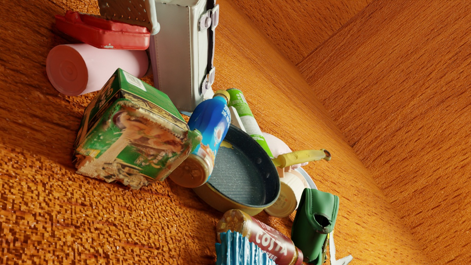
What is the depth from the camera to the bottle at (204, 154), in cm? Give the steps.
Edges: (222, 90), (185, 187)
Actual size across the view ≈ 16.4 cm
Apparent size = √((222 - 185)² + (187 - 90)²) = 104 px
Focal length ≈ 340 px
Distance from the camera = focal length · actual size / apparent size = 340 · 16.4 / 104 = 53.6 cm
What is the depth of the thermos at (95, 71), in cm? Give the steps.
Edges: (46, 69), (147, 69)
Actual size across the view ≈ 15.4 cm
Apparent size = 147 - 46 = 101 px
Distance from the camera = focal length · actual size / apparent size = 340 · 15.4 / 101 = 51.8 cm
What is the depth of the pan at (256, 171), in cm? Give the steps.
Edges: (193, 190), (329, 154)
Actual size across the view ≈ 26.6 cm
Apparent size = √((329 - 193)² + (190 - 154)²) = 141 px
Distance from the camera = focal length · actual size / apparent size = 340 · 26.6 / 141 = 64.1 cm
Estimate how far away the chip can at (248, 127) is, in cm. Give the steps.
Edges: (237, 89), (271, 158)
Actual size across the view ≈ 18.3 cm
Apparent size = √((271 - 237)² + (158 - 89)²) = 77 px
Distance from the camera = focal length · actual size / apparent size = 340 · 18.3 / 77 = 80.8 cm
